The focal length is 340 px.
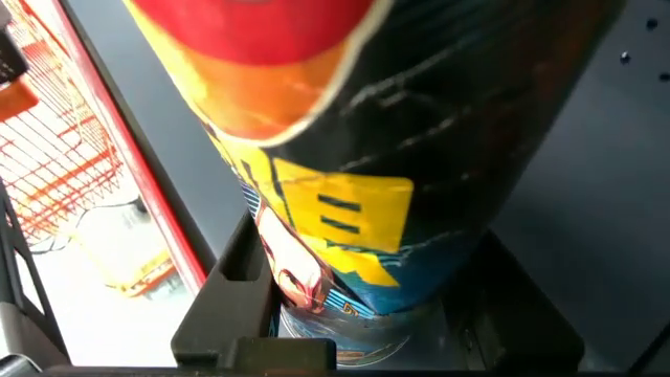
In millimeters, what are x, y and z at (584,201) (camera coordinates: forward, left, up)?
(213, -157, -9)

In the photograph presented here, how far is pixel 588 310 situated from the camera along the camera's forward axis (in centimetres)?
17.8

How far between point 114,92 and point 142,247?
927mm

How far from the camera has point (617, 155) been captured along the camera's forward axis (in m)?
0.23

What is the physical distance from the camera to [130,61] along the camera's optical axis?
1.023 feet

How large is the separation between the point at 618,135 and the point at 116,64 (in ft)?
1.35

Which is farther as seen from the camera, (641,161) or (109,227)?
(109,227)

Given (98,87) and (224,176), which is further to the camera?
(98,87)

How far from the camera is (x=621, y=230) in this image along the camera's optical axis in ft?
0.66

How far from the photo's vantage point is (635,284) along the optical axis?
0.601 feet

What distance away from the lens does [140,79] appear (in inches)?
11.71

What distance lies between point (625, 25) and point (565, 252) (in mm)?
154

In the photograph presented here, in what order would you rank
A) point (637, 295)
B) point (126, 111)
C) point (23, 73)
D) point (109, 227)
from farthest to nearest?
point (109, 227)
point (23, 73)
point (126, 111)
point (637, 295)

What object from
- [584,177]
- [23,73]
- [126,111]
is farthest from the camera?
[23,73]

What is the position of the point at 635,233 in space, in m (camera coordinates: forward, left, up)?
(0.199, -0.177, -0.027)

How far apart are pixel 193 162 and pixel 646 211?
295 millimetres

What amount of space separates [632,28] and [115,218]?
4.251ft

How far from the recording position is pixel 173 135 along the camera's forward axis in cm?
26.1

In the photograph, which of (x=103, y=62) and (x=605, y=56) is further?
(x=103, y=62)

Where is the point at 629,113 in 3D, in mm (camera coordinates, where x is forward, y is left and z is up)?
(241, -210, 53)

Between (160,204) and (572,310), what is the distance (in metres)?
0.25

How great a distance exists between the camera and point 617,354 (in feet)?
0.54

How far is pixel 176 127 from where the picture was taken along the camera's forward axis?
0.27 m
